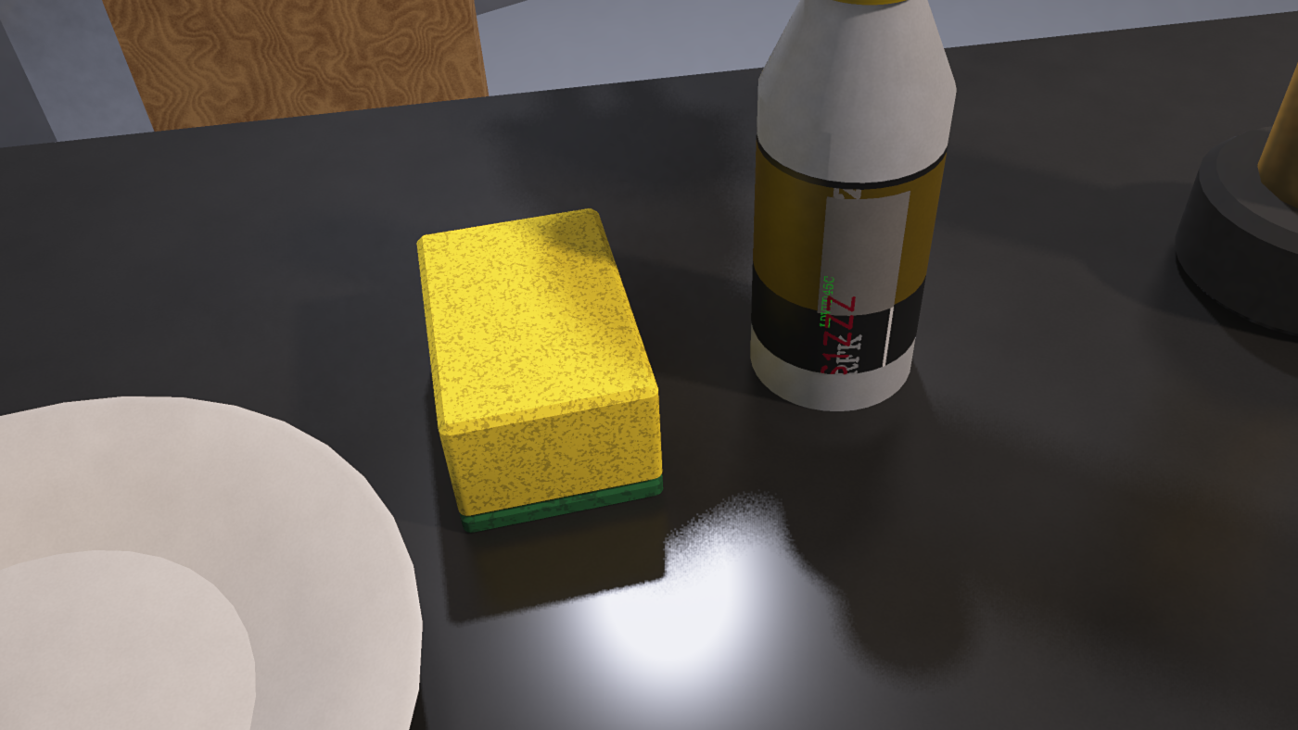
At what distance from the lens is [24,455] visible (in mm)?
298

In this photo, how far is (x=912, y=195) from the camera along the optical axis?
0.273 m

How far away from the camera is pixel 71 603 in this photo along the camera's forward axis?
0.275 meters

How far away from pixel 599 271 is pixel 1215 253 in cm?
19.3

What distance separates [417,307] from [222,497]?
0.327 ft

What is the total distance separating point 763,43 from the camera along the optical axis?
236.1 centimetres

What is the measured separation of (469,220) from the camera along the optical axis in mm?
400

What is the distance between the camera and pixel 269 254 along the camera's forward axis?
15.35 inches

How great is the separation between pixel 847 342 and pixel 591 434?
0.078m

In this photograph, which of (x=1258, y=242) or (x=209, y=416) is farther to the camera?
(x=1258, y=242)

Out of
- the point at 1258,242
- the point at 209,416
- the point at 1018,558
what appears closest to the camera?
the point at 1018,558

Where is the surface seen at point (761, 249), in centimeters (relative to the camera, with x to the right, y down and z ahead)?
(3.1, -3.2, 30.0)

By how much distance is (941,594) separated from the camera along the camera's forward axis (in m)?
0.271

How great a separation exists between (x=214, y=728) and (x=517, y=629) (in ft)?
0.237

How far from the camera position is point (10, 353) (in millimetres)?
355

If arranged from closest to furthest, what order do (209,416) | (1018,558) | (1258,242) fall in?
1. (1018,558)
2. (209,416)
3. (1258,242)

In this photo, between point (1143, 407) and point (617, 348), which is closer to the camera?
point (617, 348)

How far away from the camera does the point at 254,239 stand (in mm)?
397

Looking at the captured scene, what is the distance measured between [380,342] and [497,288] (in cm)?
6.7

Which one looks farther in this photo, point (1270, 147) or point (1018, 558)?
point (1270, 147)

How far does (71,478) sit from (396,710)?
5.09 inches

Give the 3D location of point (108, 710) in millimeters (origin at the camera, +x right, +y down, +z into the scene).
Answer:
(-126, 80, 253)

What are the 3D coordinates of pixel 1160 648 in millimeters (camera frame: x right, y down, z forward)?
(121, 67, 257)
